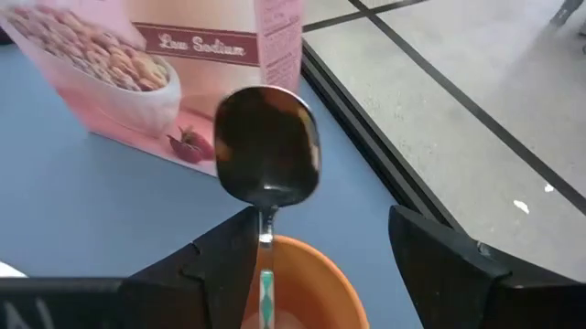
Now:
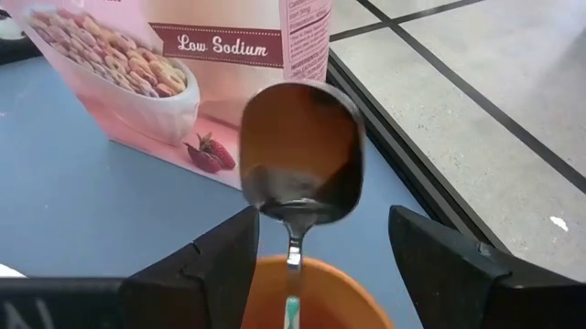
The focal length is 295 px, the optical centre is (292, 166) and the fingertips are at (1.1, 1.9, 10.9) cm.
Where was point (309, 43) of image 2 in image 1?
[282, 45]
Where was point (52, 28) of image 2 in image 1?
[30, 22]
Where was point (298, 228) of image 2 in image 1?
[269, 211]
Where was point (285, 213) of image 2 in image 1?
[258, 198]
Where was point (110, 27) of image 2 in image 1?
[92, 25]
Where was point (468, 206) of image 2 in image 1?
[429, 191]
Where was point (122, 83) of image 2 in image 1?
[103, 77]
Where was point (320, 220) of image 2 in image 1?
[287, 202]
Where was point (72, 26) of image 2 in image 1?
[52, 22]
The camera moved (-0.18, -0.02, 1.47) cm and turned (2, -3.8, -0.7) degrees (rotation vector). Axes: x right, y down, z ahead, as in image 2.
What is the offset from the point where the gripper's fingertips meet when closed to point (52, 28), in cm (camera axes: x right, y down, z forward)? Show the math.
In image 1: (30, 22)
Lens distortion: small
With the camera's turn undone = (30, 22) rotated by (-2, 3.8, 0.7) degrees = (68, 39)
Disparity in x = 68 - 52 = 16 px
Pixels from centre = 68 - 292 = -224 px
Depth = (focal length * move right - pixels from centre * move ahead) / disparity = (295 * (-0.18) - (-224) * 1.47) / 16 = (-53.1 - (-329.28)) / 16 = 276.18 / 16 = 17.3 cm
Right of the camera ≈ -14.3 cm
Down from the camera ≈ -8.1 cm
From the fingertips = (right, down, depth) - fingertips = (-14.3, -8.1, 17.3) - (1.1, 1.9, 10.9) = (-15.4, -10.0, 6.4) cm
Between the fingers? no
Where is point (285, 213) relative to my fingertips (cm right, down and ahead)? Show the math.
In image 1: (258, 198)
Lens distortion: small
With the camera's turn undone = (258, 198) rotated by (-2, 3.8, 0.7) degrees = (277, 208)
Disparity in x = 277 - 285 = -8 px, too small to triangulate
Depth ≈ 10.9 cm
Right of the camera = (x - centre x) * depth / focal length = (285 - 292) * 10.9 / 295 = -0.3 cm
Down from the camera = (y - centre y) * depth / focal length = (213 - 166) * 10.9 / 295 = 1.7 cm
From the fingertips = (right, down, depth) - fingertips = (-0.3, 1.7, 10.9) - (1.1, 1.9, 10.9) = (-1.4, -0.2, 0.0) cm
Between the fingers? yes
